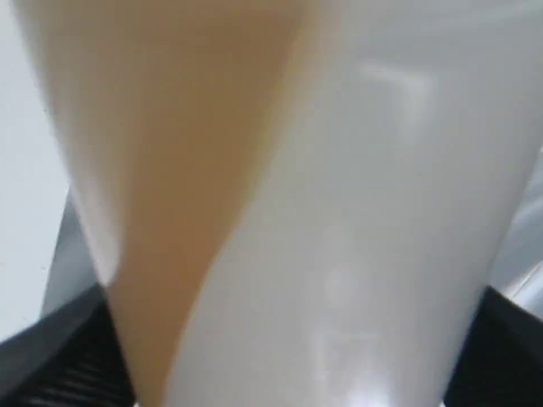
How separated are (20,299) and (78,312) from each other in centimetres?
42.4

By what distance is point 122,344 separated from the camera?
102mm

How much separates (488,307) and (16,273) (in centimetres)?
43.5

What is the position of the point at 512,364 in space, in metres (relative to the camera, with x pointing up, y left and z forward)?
(-0.026, -0.038, 0.081)

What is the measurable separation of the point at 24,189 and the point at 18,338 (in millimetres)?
361

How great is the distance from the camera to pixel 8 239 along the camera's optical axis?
414 millimetres

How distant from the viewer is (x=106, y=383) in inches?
3.76

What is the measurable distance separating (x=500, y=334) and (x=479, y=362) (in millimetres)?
11

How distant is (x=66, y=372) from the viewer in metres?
0.079

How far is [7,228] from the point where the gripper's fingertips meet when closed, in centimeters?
35.5

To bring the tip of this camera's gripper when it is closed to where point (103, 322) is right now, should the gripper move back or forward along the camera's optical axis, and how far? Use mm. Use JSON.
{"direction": "back", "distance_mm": 28}

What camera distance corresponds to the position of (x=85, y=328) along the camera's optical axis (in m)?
0.086

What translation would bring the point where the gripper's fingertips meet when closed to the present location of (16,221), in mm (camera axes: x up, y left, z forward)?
(9, 209, 291)

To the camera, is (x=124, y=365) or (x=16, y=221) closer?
(x=124, y=365)

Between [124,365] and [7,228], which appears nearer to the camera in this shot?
[124,365]

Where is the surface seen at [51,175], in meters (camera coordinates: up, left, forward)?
(0.024, 0.184, 0.431)

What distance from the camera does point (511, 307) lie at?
3.67 inches

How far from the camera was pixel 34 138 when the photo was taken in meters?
0.390

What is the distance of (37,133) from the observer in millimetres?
391

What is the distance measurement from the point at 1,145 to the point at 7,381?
33.7cm

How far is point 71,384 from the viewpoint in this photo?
0.266 ft

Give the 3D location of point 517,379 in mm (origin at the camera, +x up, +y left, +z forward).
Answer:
(-27, -38, 79)
